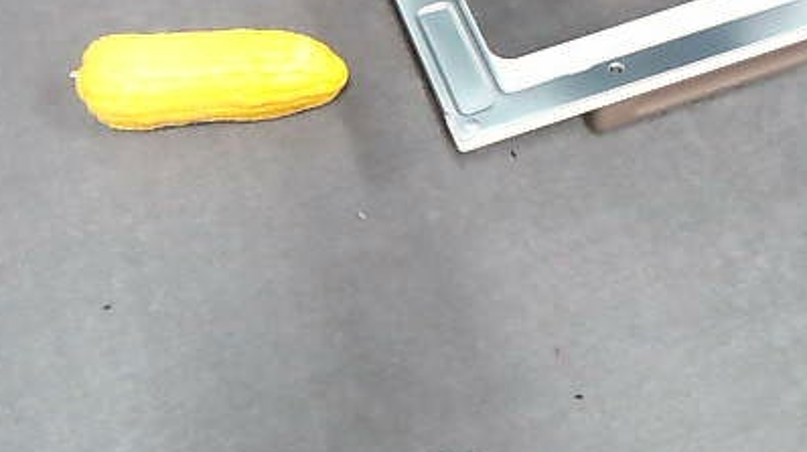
What is the true 3D distance from the oven door at pixel column 481, row 80 to the dark grey table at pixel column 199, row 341, in inches? Roughly is fine.
=> ~7 in.
How wide is the corn cob, so I know how far to open the claw, in inches? Roughly is fine.
=> ~2 in.
Please estimate the real-world length of the corn cob, taking its longest visible dimension. Use inches. Roughly is fine.
=> ~5 in.
Compute the depth of the dark grey table in camera coordinates. Use inches. Roughly is fine.
=> ~18 in.
